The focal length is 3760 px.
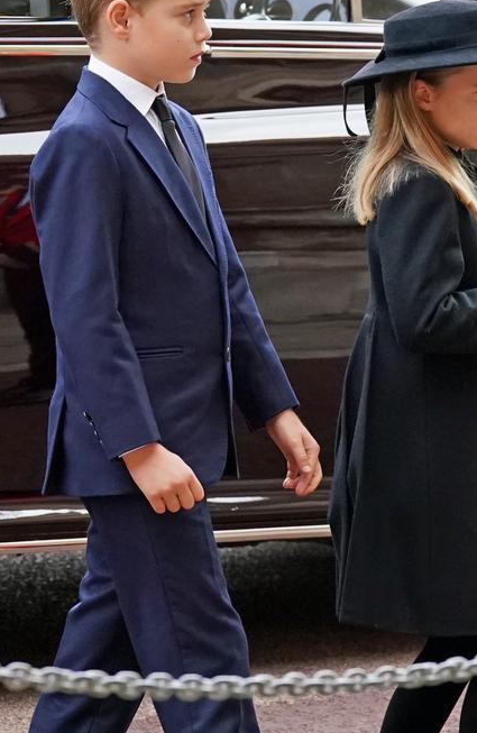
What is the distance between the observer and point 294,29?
29.9 ft

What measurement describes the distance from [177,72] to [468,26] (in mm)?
551

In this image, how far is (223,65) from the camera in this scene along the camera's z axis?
8958 mm

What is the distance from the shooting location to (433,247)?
239 inches

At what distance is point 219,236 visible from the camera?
6.07 m

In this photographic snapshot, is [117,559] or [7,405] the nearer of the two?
[117,559]

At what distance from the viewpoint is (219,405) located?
6005mm

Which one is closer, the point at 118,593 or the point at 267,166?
the point at 118,593

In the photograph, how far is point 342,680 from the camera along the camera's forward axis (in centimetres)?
513

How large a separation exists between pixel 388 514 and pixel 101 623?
1.78 ft

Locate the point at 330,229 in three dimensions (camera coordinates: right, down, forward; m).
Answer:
(0.22, -0.33, 9.02)

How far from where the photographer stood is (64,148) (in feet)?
18.8

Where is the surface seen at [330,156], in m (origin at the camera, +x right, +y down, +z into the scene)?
(0.22, -0.50, 9.01)

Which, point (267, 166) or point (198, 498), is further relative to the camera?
point (267, 166)

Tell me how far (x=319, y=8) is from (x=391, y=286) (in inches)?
125

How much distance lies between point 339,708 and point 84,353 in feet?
11.1

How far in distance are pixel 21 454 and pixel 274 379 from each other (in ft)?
8.35

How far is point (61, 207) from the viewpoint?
18.7 feet

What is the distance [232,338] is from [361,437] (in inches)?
11.1

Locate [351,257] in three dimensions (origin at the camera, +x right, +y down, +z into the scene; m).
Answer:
(0.27, -0.26, 9.06)

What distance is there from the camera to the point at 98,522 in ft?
19.5
